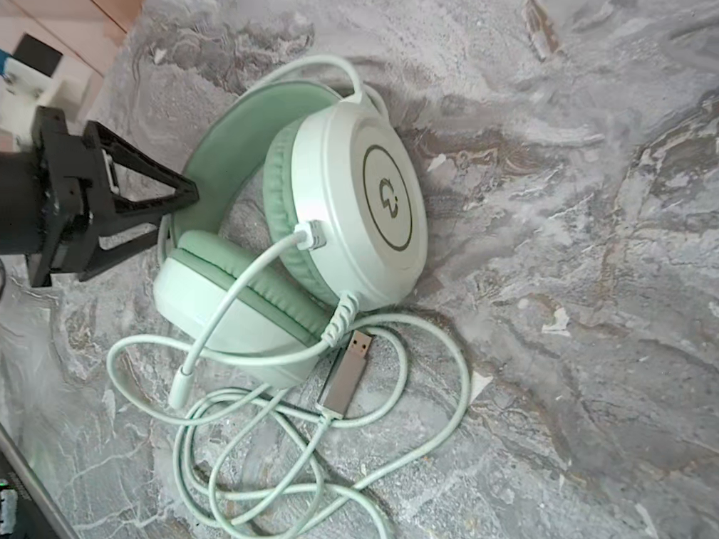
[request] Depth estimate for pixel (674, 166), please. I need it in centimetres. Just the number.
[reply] 24.1
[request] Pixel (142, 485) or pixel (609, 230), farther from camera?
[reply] pixel (142, 485)
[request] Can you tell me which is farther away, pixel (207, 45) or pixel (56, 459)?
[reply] pixel (207, 45)
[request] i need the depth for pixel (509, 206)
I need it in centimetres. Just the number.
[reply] 27.2
